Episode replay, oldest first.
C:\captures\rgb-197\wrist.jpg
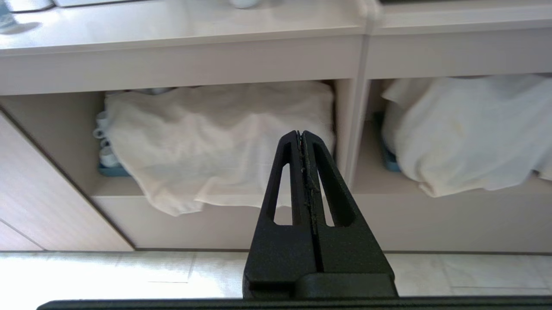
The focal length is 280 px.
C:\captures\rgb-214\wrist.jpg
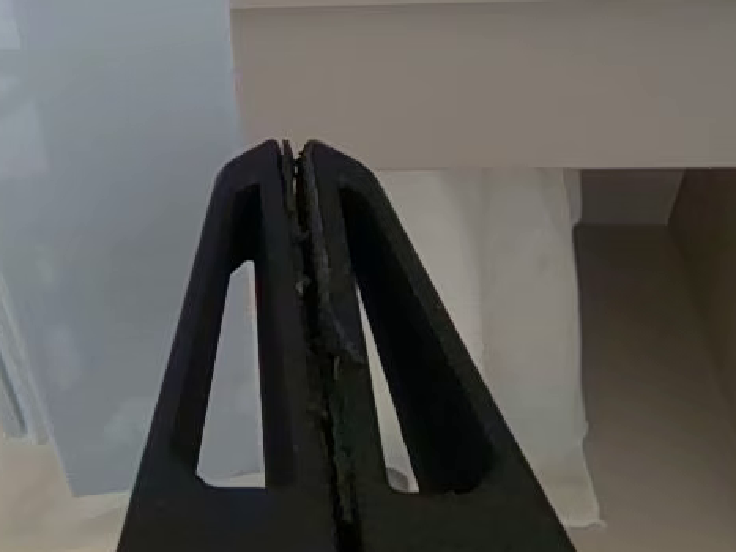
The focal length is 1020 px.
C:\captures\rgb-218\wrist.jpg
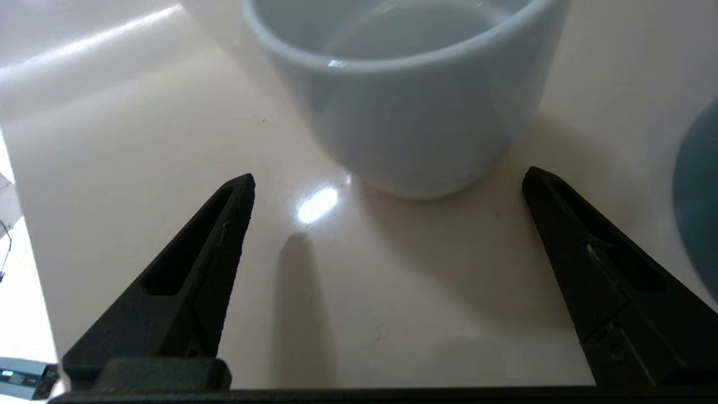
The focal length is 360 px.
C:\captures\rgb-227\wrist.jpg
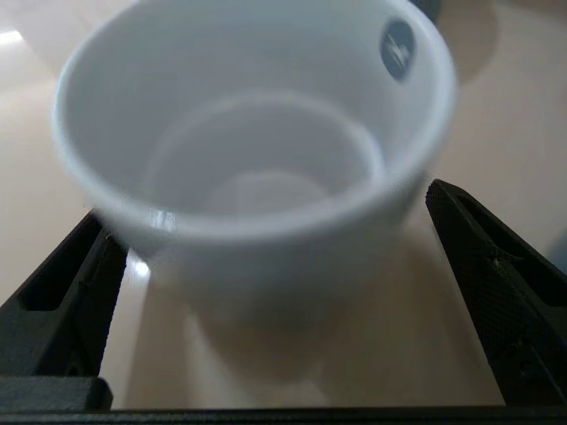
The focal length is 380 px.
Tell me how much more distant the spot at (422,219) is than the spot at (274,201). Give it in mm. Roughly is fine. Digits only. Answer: 21
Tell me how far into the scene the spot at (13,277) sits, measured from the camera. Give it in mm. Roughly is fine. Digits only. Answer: 146
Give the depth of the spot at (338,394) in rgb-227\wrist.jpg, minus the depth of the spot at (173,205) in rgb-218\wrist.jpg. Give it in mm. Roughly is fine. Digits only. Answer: -57
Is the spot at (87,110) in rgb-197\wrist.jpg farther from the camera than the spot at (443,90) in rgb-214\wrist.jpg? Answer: yep
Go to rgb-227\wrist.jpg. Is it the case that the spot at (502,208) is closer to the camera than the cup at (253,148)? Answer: nope
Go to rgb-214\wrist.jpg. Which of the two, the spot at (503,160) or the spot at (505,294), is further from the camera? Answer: spot at (505,294)
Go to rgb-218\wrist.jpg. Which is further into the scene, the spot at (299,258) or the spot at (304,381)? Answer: spot at (299,258)
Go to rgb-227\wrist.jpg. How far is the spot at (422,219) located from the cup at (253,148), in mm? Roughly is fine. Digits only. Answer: 70
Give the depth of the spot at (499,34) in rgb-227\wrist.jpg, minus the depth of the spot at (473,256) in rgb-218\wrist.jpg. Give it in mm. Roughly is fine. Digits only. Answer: 79
